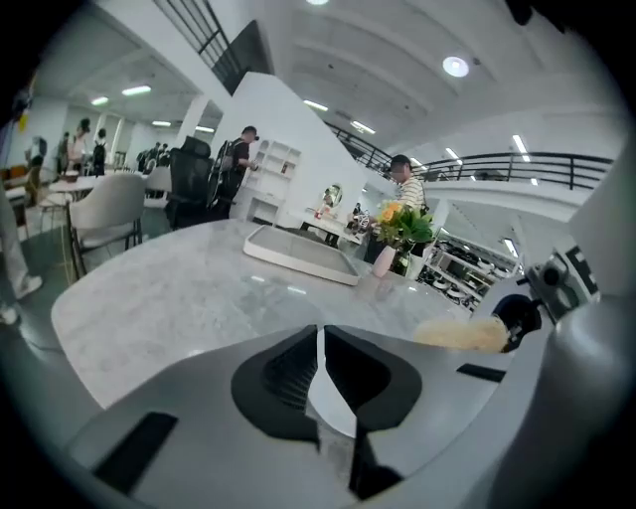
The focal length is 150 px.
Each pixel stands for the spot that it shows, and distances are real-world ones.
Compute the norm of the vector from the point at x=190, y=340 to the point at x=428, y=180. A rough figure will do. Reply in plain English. I get 19 feet.
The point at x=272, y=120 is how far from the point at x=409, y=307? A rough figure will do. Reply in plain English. approx 13 feet
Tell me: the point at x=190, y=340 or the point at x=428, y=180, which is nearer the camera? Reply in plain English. Pretty sure it's the point at x=190, y=340.
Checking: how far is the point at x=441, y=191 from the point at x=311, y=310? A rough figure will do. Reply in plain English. Straight line: 14 feet.
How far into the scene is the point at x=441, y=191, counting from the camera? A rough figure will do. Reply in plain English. About 10 feet.
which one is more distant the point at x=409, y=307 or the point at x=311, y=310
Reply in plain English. The point at x=409, y=307, I'd say.
